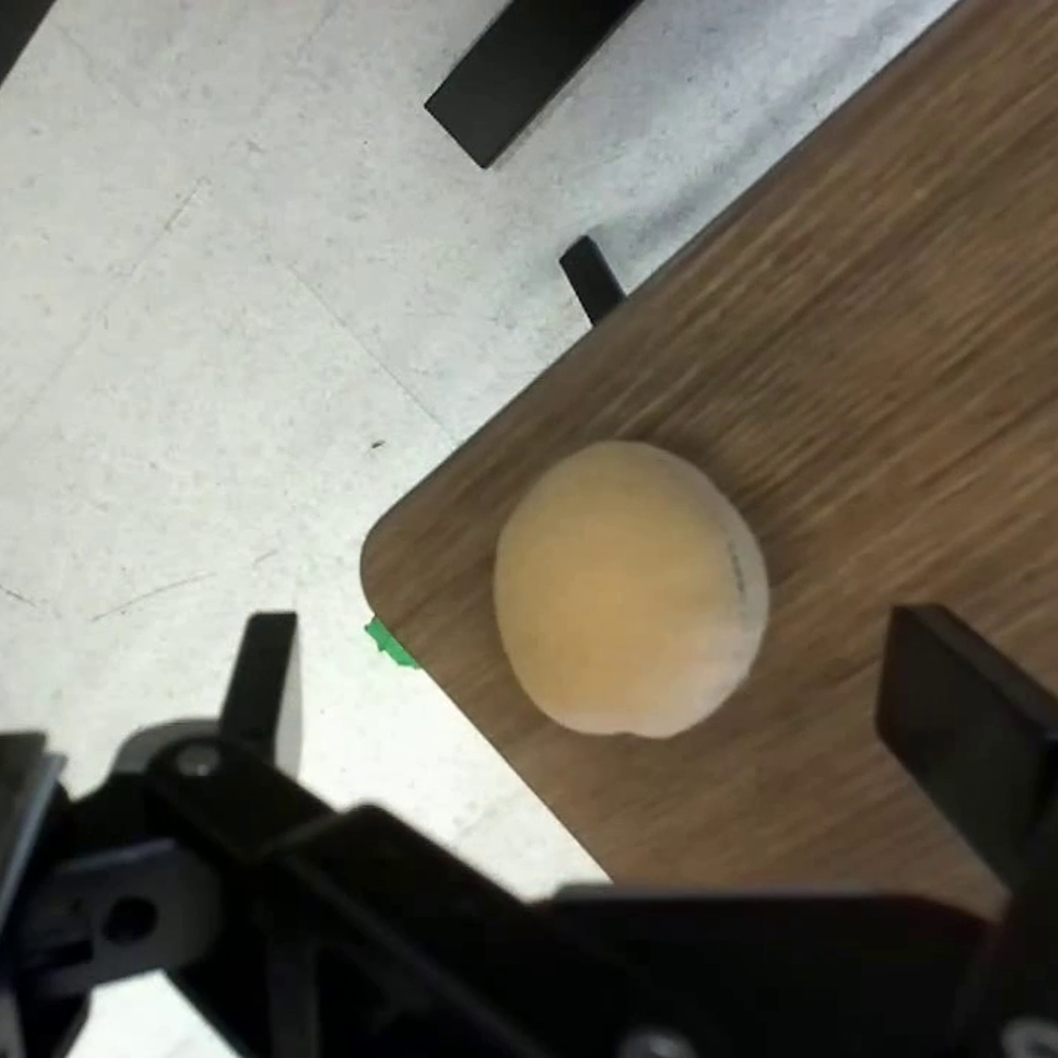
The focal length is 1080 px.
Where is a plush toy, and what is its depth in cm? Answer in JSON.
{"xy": [629, 588], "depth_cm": 17.8}
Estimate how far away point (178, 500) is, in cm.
109.5
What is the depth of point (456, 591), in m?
0.225
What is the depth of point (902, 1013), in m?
0.079
